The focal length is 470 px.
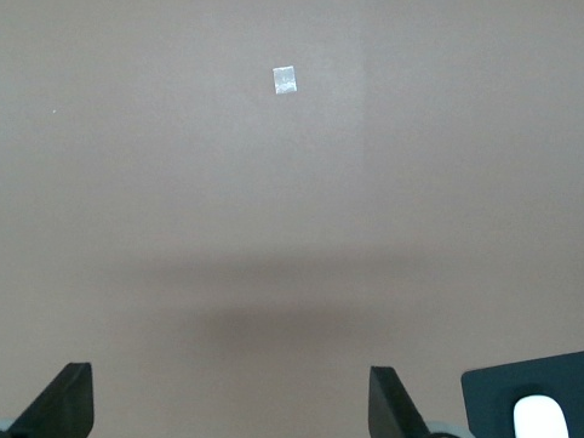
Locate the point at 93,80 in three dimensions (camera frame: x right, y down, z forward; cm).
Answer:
(-23.7, -16.5, 53.9)

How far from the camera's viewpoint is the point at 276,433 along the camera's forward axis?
1.967 feet

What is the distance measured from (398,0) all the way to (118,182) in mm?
391

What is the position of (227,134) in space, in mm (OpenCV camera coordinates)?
(-77, -101, 550)

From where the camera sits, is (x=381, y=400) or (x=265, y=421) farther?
(x=265, y=421)

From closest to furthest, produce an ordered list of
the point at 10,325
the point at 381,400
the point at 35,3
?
the point at 381,400, the point at 35,3, the point at 10,325

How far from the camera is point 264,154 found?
0.55m

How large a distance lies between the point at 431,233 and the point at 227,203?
24.6cm

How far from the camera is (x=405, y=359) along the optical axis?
23.19 inches

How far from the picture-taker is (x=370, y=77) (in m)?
0.54

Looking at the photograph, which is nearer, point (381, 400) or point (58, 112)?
point (381, 400)

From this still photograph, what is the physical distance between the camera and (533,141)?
1.824 ft

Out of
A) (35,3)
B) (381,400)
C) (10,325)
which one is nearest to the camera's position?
(381,400)

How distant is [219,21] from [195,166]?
172mm

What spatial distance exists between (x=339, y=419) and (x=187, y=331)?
21.9cm

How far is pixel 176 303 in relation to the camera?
1.889 feet

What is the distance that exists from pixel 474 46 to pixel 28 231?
0.58 m

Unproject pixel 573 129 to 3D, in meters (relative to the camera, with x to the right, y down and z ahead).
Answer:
(0.324, -0.104, 0.555)

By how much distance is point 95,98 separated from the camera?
0.54 meters

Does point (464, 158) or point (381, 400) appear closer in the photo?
point (381, 400)

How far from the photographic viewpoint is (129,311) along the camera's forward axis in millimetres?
576

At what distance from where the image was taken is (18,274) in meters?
0.57

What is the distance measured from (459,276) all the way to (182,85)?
0.40 metres
